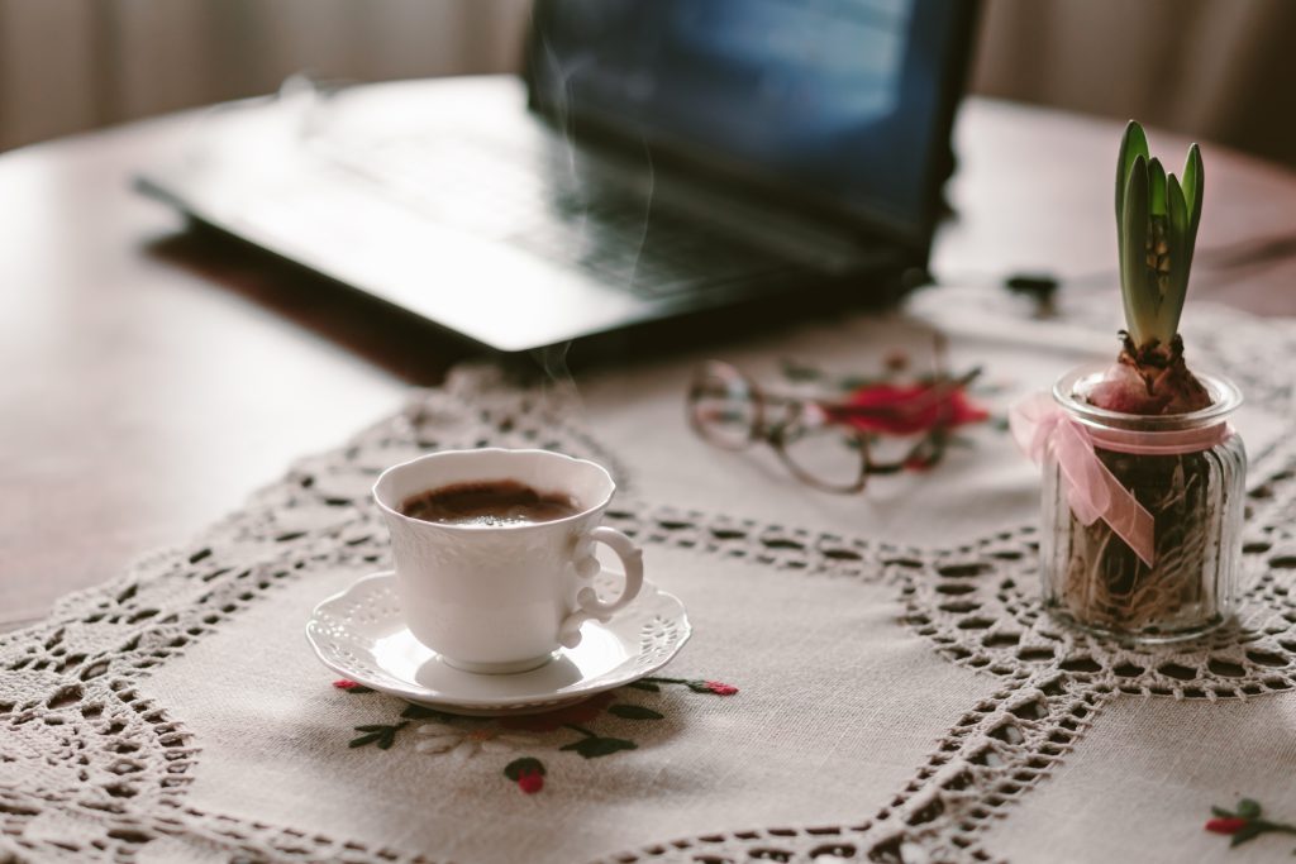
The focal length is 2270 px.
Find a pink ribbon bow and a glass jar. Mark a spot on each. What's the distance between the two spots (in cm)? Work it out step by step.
Pink ribbon bow: at (1091, 471), depth ≈ 74.9 cm
Glass jar: at (1176, 509), depth ≈ 74.7 cm
Difference in the image plane ≈ 3.0 cm
Depth difference = 74.9 - 74.7 = 0.2 cm
Straight-line distance = √(difference in the image plane² + depth difference²) = √(3.0² + 0.2²) = 3.0 cm
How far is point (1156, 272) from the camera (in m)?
0.75
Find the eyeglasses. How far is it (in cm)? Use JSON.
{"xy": [825, 425], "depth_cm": 95.8}
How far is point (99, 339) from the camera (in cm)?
103.9
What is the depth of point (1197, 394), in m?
0.75
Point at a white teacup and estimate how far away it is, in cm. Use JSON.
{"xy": [503, 562], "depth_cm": 70.9}
